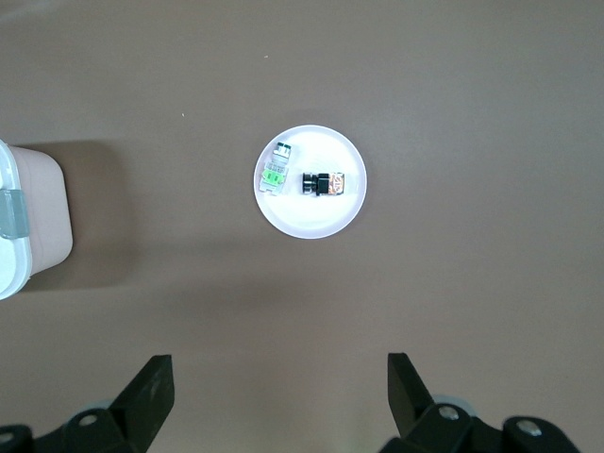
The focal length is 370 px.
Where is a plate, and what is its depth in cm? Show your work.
Pixel: (322, 150)
Opposite edges: (310, 125), (310, 238)
Span in pixels = 238 - 125 = 113 px
True span ≈ 18.5 cm
Distance = focal length · true span / span in pixels = 370 · 18.5 / 113 = 60.6 cm
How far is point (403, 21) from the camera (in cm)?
57.3
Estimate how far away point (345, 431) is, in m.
0.66
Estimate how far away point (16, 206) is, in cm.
47.3
